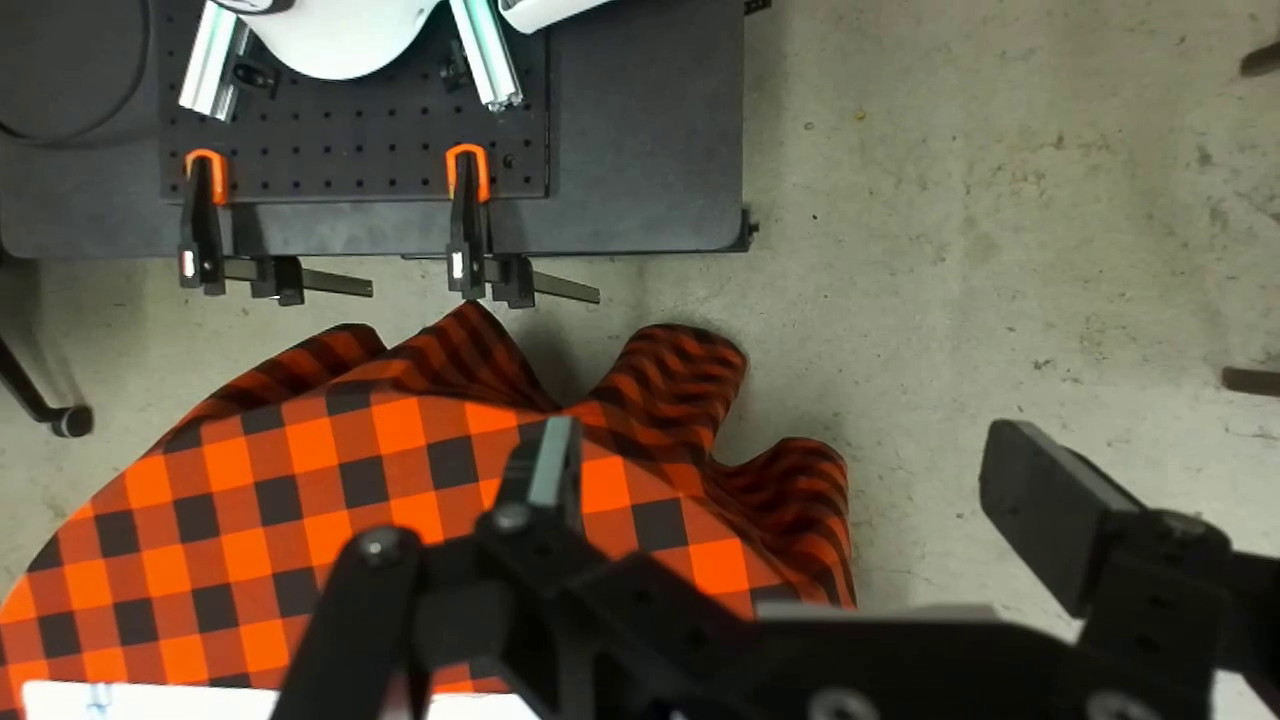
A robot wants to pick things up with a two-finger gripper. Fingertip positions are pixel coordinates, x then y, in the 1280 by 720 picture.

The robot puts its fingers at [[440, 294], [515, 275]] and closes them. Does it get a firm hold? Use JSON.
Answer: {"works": true}

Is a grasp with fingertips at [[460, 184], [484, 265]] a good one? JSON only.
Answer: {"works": false, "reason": "too_narrow"}

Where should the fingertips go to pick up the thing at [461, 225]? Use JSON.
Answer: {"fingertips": [[436, 244], [508, 205]]}

